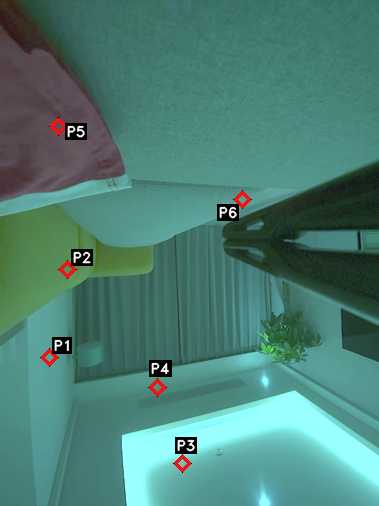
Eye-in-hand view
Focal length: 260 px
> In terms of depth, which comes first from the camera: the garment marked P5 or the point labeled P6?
the garment marked P5
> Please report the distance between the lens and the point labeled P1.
2170 millimeters
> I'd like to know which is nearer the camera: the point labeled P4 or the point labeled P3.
the point labeled P3
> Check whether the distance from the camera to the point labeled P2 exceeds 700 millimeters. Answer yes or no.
yes
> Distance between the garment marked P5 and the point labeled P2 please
1144 millimeters
